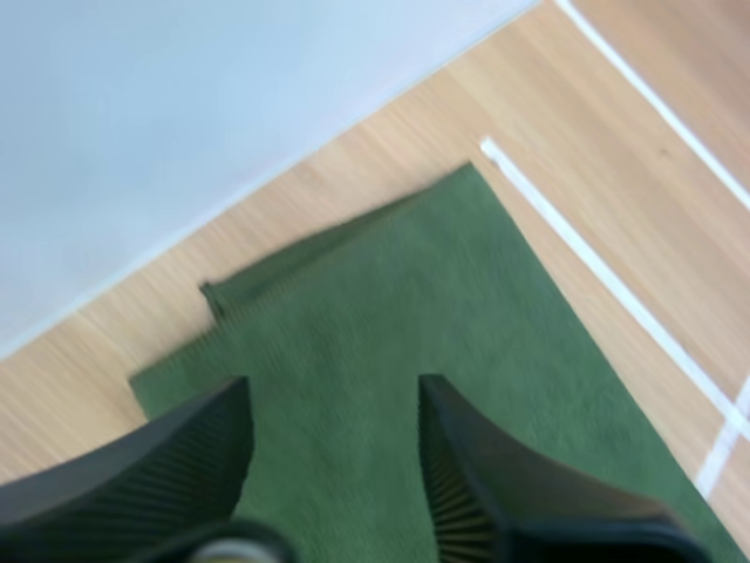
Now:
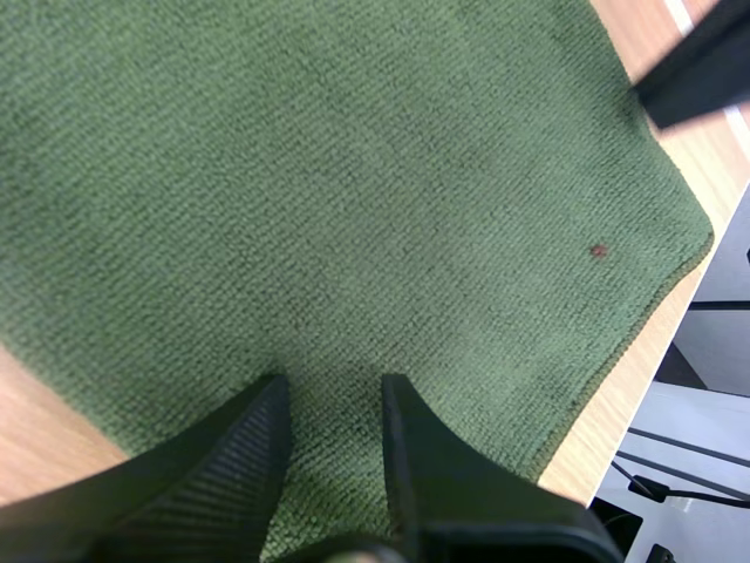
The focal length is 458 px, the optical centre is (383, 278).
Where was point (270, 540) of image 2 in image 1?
out of view
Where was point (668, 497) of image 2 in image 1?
out of view
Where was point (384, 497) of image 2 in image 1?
out of view
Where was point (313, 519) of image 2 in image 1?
out of view
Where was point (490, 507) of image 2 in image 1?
on the gripper
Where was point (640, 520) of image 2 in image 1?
out of view
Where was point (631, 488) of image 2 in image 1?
out of view
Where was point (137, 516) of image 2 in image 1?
on the gripper
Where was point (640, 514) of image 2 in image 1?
out of view
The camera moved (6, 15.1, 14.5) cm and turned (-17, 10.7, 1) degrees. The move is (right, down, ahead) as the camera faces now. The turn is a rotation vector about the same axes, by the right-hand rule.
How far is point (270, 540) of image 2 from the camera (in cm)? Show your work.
Same point in image 1: out of view, so can't triangulate
Estimated depth: about 11.5 cm
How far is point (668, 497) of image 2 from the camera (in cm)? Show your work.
Same point in image 1: out of view, so can't triangulate
Estimated depth: about 53.4 cm
